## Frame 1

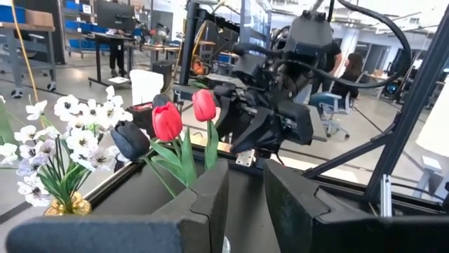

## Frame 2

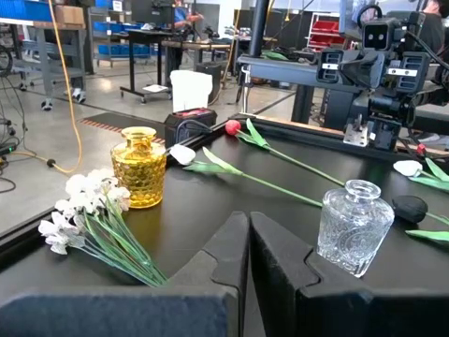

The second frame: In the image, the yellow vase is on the left.
